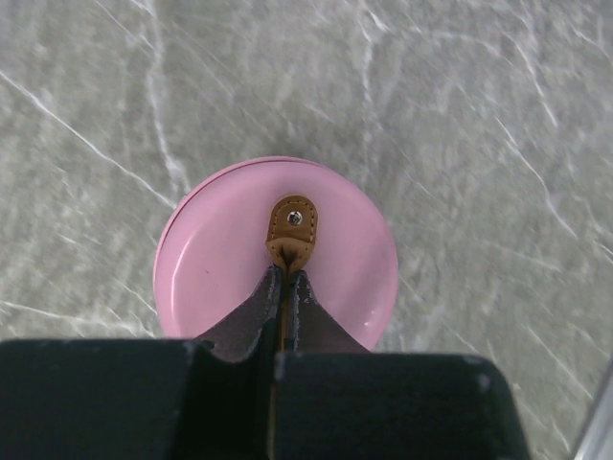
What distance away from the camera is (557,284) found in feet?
1.116

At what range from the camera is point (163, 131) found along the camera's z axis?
0.315 metres

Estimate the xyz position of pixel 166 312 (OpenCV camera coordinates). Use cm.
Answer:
(-5.6, 3.2, 15.1)

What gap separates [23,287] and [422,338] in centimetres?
34.4

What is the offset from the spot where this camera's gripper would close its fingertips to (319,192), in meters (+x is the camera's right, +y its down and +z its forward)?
(0.012, -0.034, 0.002)

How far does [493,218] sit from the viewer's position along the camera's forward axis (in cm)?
33.5

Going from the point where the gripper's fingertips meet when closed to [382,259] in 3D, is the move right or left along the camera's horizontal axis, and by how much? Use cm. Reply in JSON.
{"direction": "right", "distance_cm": 3.8}

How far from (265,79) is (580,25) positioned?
291 millimetres

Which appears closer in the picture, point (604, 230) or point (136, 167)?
point (136, 167)

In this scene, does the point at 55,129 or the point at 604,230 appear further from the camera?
the point at 604,230

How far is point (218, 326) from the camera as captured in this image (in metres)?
0.089

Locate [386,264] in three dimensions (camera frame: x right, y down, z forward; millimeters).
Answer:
(34, 13, 157)

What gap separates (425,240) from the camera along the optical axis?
0.331 metres

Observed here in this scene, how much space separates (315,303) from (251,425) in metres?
0.047

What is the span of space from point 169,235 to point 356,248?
76 millimetres

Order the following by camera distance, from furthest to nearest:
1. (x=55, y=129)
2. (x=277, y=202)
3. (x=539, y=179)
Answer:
1. (x=539, y=179)
2. (x=55, y=129)
3. (x=277, y=202)

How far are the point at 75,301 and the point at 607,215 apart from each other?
48.0 cm

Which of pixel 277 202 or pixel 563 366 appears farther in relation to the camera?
pixel 563 366

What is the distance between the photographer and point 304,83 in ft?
1.057

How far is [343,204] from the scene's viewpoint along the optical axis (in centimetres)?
15.3

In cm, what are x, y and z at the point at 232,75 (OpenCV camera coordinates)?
(-6.2, -13.4, 31.8)

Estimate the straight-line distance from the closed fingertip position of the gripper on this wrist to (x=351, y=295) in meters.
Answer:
0.028

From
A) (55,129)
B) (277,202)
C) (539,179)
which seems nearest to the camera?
(277,202)

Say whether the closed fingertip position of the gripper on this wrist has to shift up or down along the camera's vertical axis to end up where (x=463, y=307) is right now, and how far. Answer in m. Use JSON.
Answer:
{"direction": "down", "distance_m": 0.049}

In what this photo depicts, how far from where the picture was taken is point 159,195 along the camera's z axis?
0.316m

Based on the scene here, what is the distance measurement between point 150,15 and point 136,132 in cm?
9.9

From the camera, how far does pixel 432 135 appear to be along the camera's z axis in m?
0.330
